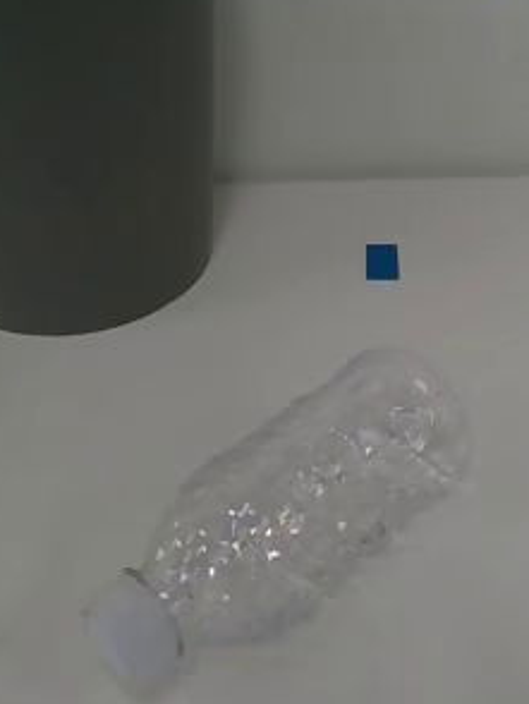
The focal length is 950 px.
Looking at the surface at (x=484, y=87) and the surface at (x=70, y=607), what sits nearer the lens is the surface at (x=70, y=607).
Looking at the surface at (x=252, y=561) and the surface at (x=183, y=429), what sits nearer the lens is the surface at (x=252, y=561).
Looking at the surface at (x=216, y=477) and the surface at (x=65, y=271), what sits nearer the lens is the surface at (x=216, y=477).
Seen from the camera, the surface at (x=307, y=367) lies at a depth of 48 cm.
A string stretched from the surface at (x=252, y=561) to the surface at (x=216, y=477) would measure 3 cm.
